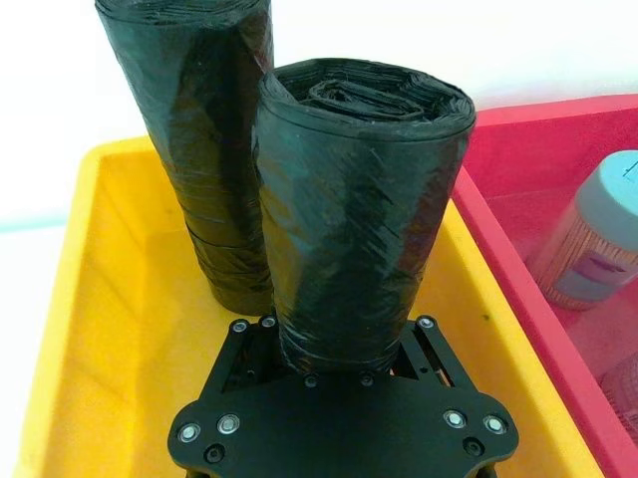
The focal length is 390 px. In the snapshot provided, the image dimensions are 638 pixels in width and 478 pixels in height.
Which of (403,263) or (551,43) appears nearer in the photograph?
(403,263)

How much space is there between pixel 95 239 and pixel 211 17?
0.13 metres

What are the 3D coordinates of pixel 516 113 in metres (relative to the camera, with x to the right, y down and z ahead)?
(0.122, -0.078, 0.238)

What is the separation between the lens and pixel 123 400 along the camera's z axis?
185 mm

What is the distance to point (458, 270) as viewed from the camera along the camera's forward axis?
0.17 m

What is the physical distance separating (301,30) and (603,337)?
23.8 centimetres

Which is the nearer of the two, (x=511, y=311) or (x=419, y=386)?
(x=419, y=386)

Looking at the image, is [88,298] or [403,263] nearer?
[403,263]

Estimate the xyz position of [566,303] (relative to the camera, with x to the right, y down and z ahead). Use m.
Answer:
(0.147, 0.037, 0.229)

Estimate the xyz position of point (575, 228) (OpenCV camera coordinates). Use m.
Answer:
(0.134, -0.006, 0.202)

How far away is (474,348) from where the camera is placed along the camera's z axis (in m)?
0.17

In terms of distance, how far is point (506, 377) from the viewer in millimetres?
148

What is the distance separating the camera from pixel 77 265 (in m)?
0.17

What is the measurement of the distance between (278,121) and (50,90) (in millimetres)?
181

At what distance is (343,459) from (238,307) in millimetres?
135

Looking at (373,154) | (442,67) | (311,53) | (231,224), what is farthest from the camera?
(442,67)

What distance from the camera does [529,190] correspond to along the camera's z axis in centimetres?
28.9

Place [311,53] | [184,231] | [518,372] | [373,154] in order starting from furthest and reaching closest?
[184,231] > [311,53] > [518,372] > [373,154]

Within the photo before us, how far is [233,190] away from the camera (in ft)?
0.49

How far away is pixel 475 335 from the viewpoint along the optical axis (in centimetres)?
16.7

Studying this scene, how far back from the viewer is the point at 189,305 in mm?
231

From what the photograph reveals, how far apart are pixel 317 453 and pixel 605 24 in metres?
0.29

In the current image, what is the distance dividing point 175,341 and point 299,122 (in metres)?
0.18
